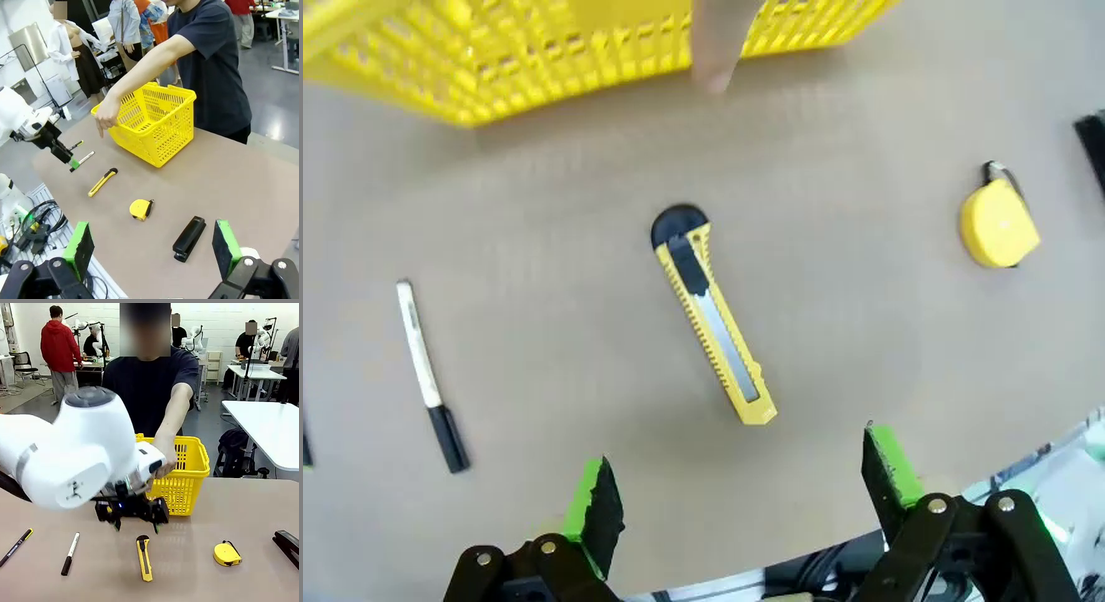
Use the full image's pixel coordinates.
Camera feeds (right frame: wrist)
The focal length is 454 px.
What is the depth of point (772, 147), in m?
0.28
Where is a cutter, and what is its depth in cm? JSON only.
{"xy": [711, 321], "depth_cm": 27.6}
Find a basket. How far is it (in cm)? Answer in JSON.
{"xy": [552, 56], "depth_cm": 19.9}
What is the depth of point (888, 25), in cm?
28.3
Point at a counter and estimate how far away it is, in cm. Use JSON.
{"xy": [867, 339], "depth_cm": 28.9}
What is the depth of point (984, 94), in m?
0.29
